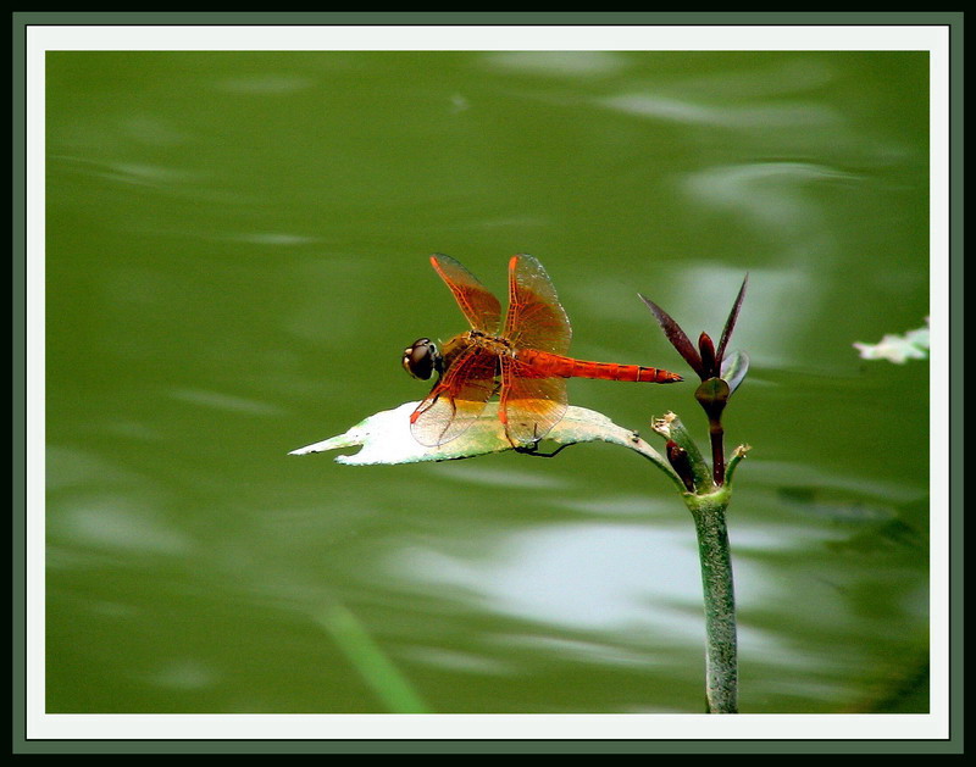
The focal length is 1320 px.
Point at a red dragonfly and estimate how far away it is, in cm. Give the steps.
Location: (505, 359)
Opposite edges: (410, 373), (678, 376)
Apparent span = √((678 − 410)² + (376 − 373)²) = 268 px
True span ≈ 4.4 cm
Distance = focal length × true span / apparent span = 1320 × 4.4 / 268 = 21.7 cm
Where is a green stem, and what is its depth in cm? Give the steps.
Location: (716, 600)
Opposite edges: (709, 495), (726, 712)
Apparent span = √((726 − 709)² + (712 − 495)²) = 218 px
True span ≈ 2.8 cm
Distance = focal length × true span / apparent span = 1320 × 2.8 / 218 = 17.0 cm
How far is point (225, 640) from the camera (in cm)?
28.8
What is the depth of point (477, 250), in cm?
32.5
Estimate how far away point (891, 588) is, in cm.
28.1
